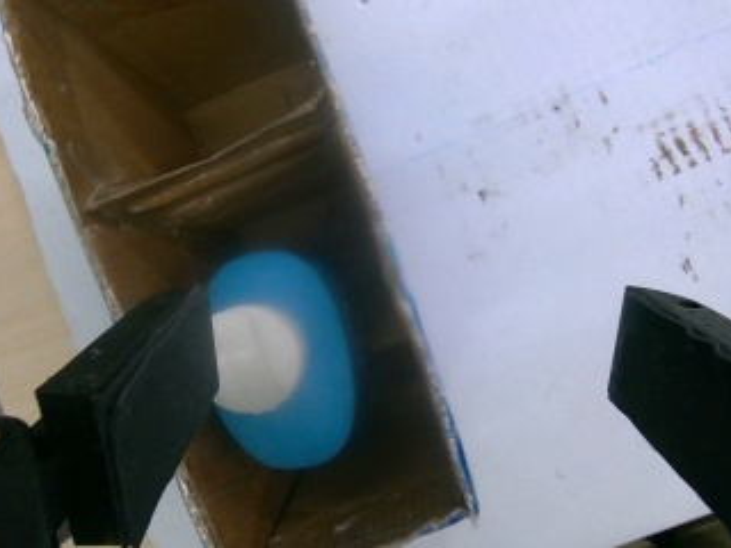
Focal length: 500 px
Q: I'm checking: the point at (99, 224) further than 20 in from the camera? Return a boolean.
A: False
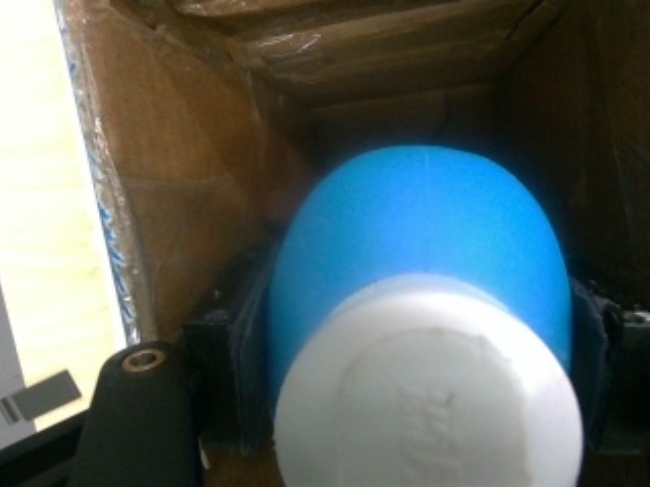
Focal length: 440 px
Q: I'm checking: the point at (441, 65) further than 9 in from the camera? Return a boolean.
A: False
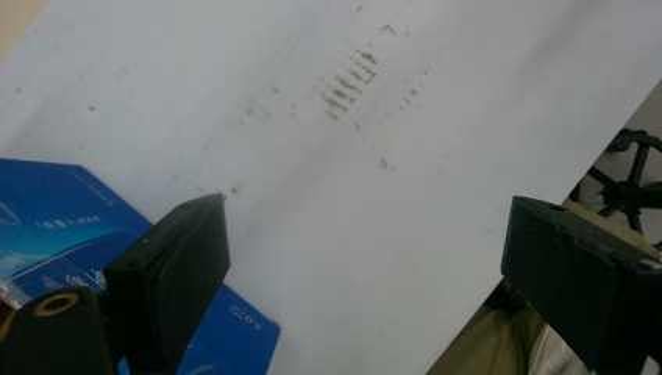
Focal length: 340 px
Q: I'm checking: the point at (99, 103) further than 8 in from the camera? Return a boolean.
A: True
